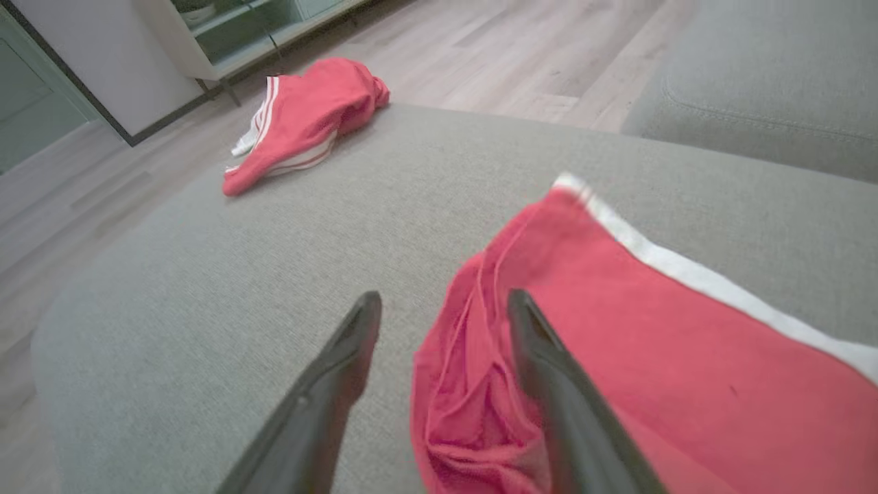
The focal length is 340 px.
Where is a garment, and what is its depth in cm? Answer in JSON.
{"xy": [321, 103], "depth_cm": 35.3}
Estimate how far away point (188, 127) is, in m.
1.632
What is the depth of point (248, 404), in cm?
19.8
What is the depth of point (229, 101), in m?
1.710
